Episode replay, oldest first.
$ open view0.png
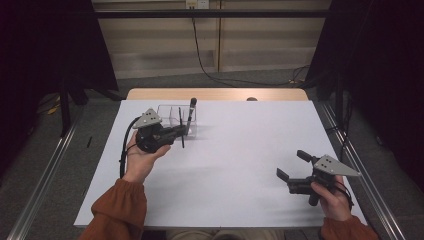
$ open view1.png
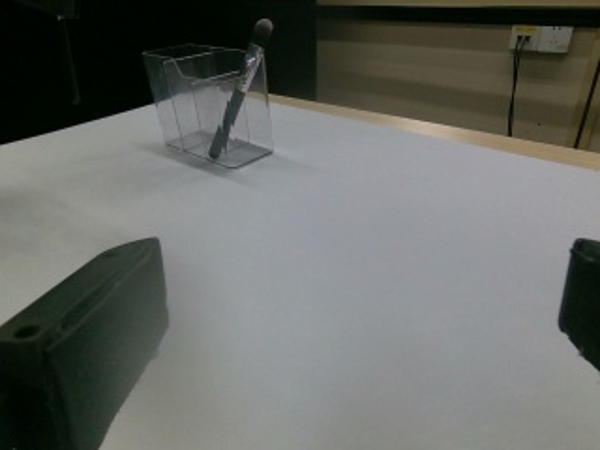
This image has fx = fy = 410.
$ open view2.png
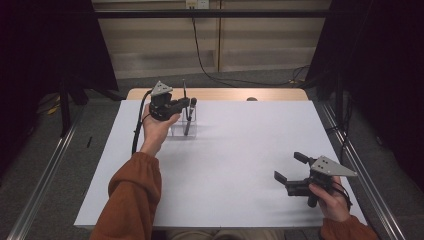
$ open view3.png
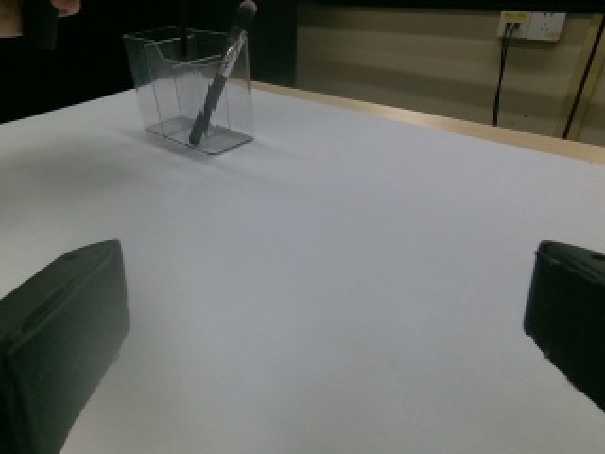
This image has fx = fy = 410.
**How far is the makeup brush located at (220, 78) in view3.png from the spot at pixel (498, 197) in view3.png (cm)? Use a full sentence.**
The estimated distance from the spot at pixel (498, 197) in view3.png to the makeup brush located at (220, 78) in view3.png is 25.6 cm.

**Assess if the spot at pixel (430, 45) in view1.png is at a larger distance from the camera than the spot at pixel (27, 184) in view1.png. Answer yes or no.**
Yes.

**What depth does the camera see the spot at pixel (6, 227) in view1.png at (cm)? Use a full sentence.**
The spot at pixel (6, 227) in view1.png has a depth from the camera of 34.1 cm.

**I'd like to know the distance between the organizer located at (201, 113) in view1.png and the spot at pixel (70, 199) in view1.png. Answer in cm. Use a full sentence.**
The real-world distance between the organizer located at (201, 113) in view1.png and the spot at pixel (70, 199) in view1.png is approximately 14.1 cm.

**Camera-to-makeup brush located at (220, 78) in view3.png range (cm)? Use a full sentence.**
The makeup brush located at (220, 78) in view3.png lies at roughly 37.1 cm from the camera.

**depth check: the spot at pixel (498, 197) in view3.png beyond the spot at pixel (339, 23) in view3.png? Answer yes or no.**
No.

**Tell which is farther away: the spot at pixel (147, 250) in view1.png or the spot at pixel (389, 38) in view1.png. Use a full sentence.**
Checking the spot at pixel (147, 250) in view1.png against the spot at pixel (389, 38) in view1.png, the farther from the camera turns out to be the spot at pixel (389, 38) in view1.png.

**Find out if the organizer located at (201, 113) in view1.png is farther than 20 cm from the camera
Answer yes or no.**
Yes.

